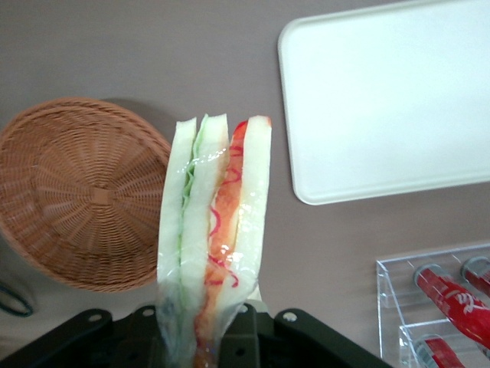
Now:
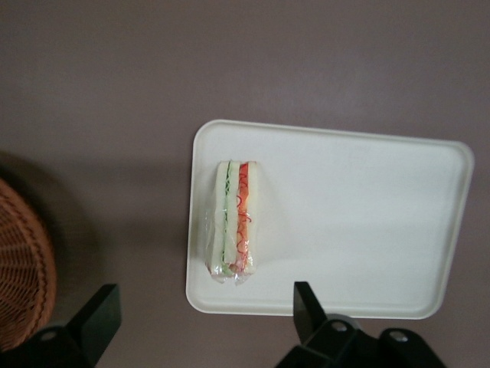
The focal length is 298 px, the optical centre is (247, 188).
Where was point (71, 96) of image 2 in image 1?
[164, 31]
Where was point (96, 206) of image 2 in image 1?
hidden
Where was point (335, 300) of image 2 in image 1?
[431, 173]
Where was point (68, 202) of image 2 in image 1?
hidden
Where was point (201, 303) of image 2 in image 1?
[309, 198]
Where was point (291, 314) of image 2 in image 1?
[390, 193]
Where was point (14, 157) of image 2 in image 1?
[130, 100]
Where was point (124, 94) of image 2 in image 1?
[209, 18]
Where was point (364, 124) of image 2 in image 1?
out of view
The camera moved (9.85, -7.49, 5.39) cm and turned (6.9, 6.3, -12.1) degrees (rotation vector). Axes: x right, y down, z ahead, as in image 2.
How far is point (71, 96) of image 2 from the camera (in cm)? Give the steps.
Match in image 1: (164, 31)
Lens distortion: small
Corrected for the turn = (164, 31) rotated by (-6.9, -6.3, 12.1) degrees = (164, 54)
Shift in x = 164 - 71 = 93 px
Pixels from centre = 164 - 247 = -83 px
Depth = (focal length × move right - pixels from centre × move ahead) / shift = (298 × 9.85 - (-83) × 5.39) / 93 = (2935.3 - (-447.37)) / 93 = 3382.67 / 93 = 36.4 cm
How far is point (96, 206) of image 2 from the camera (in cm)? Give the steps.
Match in image 1: hidden, so can't triangulate
Estimated depth ≈ 38.6 cm
